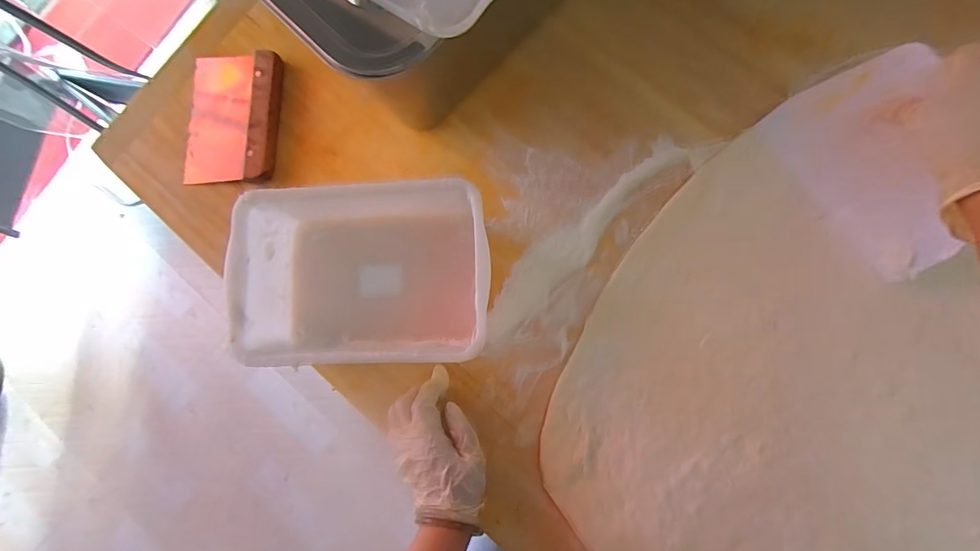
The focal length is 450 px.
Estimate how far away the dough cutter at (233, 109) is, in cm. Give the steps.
Edge pixels: (240, 56), (228, 182)
True size parallel to the image plane ≈ 13.9 cm
Apparent size = √((240 − 228)² + (182 − 56)²) = 127 px
Depth = focal length × true size ÷ apparent size = 450 × 13.9 ÷ 127 = 49.3 cm
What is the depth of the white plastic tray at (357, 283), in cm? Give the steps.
Edge pixels: (222, 275), (490, 275)
True size parallel to the image plane ≈ 25.1 cm
Apparent size = 490 − 222 = 268 px
Depth = focal length × true size ÷ apparent size = 450 × 25.1 ÷ 268 = 42.1 cm
